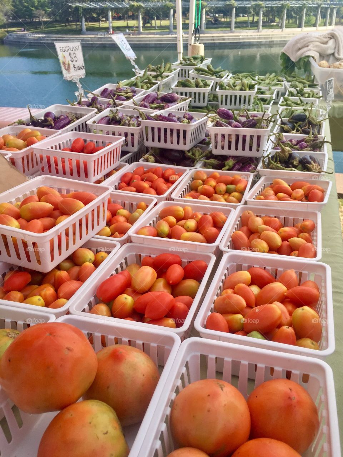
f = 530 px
Query: Find the distance between the price tag card near [71, 60] and the camera.
Result: 143.8 cm.
Query: Compare the basket of eggplants near [239, 132] with the spot at [33, 390]: which one is closer to the camera?
Result: The spot at [33, 390].
Query: Roughly how far is the price tag card near [71, 60] from the basket of eggplants near [239, 132] in the actual scene?
Result: 57.9 cm.
Query: Am I right that the spot at [341, 126] is closer to the camera than the spot at [247, 259], or not?
Result: No.
